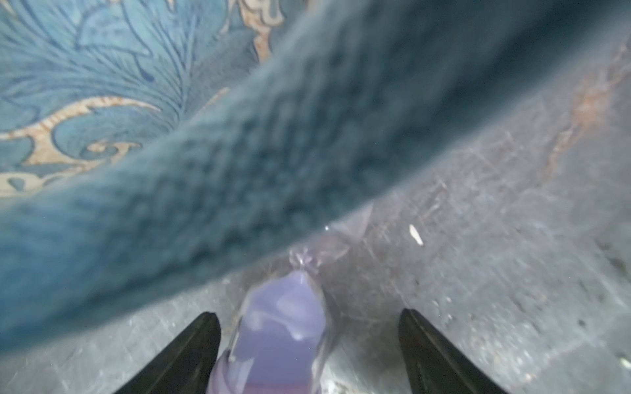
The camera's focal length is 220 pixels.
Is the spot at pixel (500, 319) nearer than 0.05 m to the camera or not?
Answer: Nope
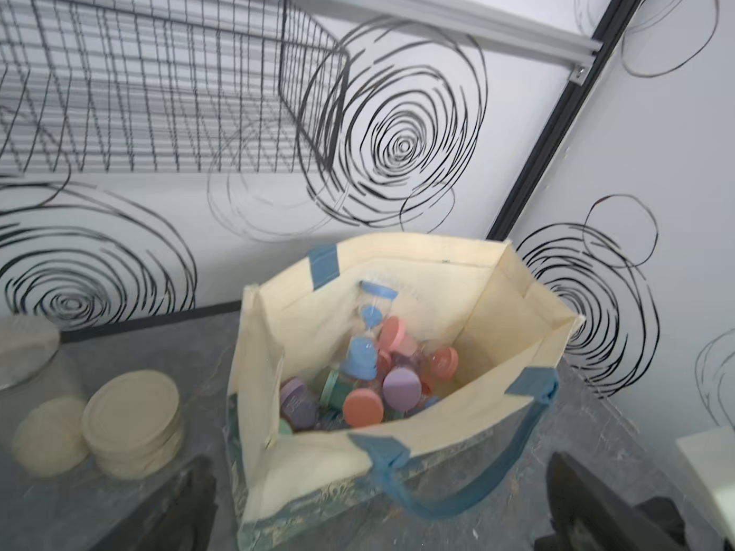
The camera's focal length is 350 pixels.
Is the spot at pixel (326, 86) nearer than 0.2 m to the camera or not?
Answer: Nope
